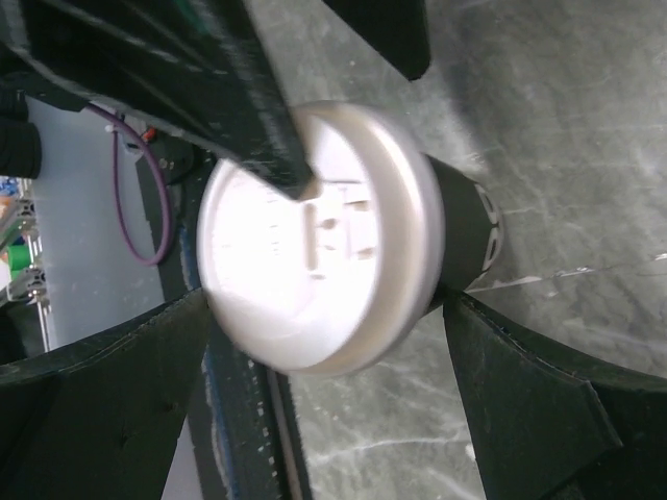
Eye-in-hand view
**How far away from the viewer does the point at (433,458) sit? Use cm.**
23.3

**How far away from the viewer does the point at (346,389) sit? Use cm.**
27.1

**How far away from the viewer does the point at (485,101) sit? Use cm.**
20.2

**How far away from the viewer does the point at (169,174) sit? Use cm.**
37.7

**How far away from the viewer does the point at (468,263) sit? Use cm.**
16.4

